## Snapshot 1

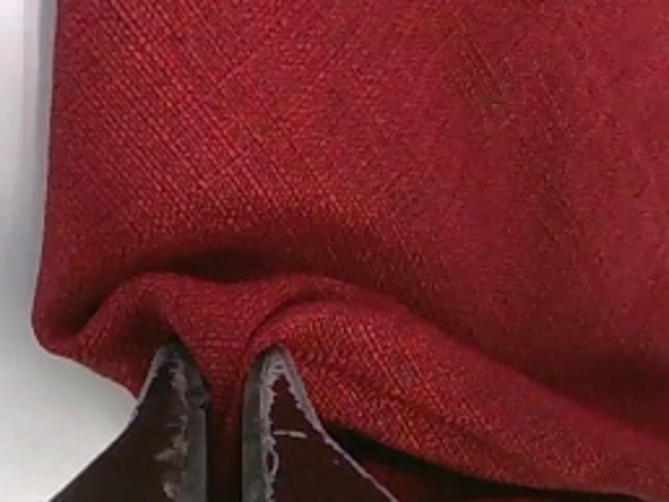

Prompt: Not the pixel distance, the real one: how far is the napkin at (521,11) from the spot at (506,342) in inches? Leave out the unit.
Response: 2.4

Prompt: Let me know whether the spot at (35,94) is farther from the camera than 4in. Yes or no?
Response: yes

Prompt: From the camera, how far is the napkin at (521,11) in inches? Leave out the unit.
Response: 7.4

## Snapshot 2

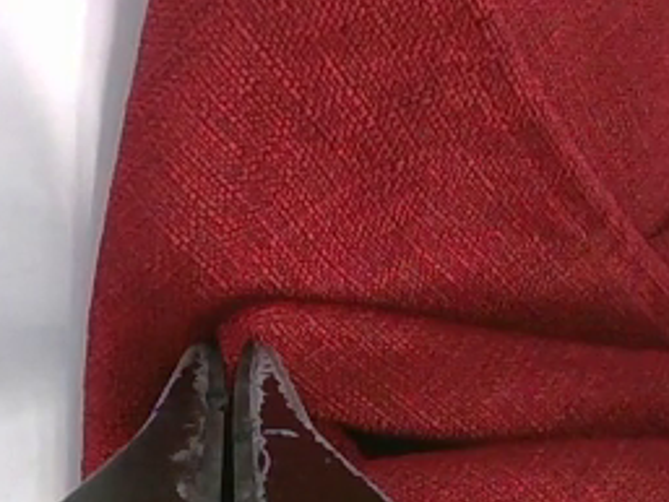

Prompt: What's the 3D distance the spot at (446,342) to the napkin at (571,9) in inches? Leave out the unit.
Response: 2.4

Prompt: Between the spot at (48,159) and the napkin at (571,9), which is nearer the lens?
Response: spot at (48,159)

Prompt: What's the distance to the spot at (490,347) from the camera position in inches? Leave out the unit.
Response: 6.8

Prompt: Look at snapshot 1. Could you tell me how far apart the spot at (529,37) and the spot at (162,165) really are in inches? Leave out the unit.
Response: 3.1

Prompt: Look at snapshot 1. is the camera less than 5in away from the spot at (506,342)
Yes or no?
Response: no

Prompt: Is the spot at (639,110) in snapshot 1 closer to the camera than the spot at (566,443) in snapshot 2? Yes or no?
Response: no

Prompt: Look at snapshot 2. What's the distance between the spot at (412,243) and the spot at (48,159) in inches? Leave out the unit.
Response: 2.4

